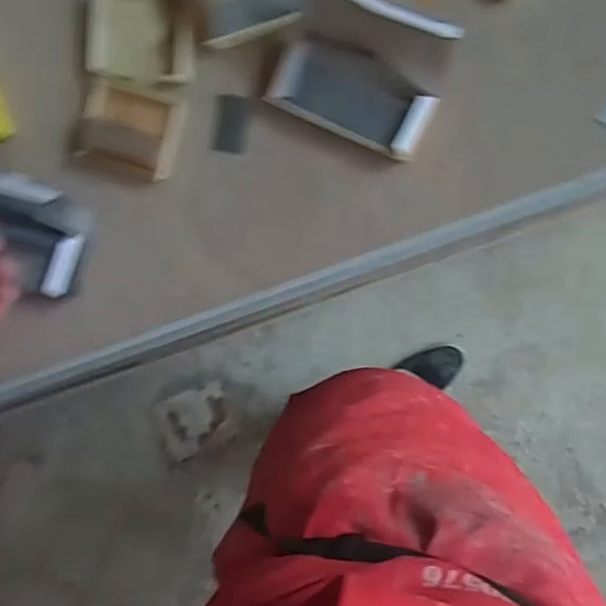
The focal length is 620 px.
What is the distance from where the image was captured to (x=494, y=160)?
0.558 m

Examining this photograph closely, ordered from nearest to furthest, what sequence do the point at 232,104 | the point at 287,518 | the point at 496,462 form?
1. the point at 287,518
2. the point at 232,104
3. the point at 496,462

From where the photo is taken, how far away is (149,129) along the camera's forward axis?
54.2cm

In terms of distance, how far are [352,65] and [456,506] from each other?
13.63 inches

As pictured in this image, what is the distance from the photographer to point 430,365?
1351mm

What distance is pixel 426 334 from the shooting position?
4.384 feet

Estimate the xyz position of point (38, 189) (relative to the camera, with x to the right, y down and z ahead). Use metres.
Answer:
(-0.196, -0.085, 0.507)

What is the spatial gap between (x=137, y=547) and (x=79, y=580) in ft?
0.498

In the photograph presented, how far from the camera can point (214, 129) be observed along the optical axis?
1.751 feet

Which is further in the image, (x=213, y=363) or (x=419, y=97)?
(x=213, y=363)

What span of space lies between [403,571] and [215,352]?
3.667ft

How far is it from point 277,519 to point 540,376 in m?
1.016

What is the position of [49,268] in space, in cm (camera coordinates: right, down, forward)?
(-19.9, -2.7, 53.2)

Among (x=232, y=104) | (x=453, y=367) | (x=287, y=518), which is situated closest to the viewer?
(x=287, y=518)

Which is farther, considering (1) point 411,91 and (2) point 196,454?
(2) point 196,454

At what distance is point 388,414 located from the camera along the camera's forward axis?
2.006 ft

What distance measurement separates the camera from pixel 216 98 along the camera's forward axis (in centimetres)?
53.0

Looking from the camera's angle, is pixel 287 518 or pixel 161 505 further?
pixel 161 505

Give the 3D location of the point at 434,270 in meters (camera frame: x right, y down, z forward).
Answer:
(0.285, -0.069, 1.299)

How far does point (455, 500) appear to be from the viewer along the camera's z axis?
44.6 centimetres

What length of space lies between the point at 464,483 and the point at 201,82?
391 mm

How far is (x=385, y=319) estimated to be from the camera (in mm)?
1323

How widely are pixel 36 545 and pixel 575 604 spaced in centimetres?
144.8
